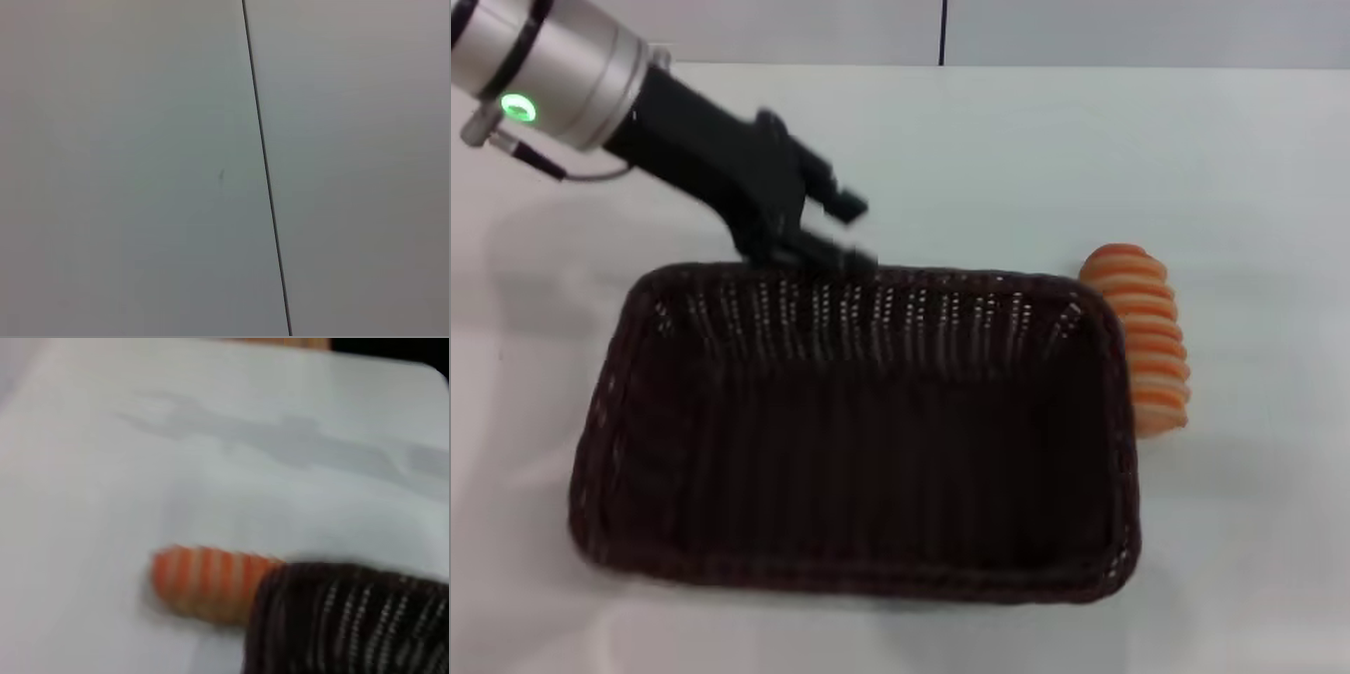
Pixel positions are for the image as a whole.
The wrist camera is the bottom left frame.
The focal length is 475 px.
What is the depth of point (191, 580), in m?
0.471
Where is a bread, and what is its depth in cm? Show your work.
Pixel: (211, 583)
Edge pixels: (206, 620), (218, 550)
Size in the image = sqrt((218 - 206)**2 + (620 - 550)**2) = 71 px
Actual size ~ 7.3 cm
Distance = focal length * actual size / size in the image = 475 * 7.3 / 71 = 48.8 cm
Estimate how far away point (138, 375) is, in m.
0.793
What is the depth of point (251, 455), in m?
0.669
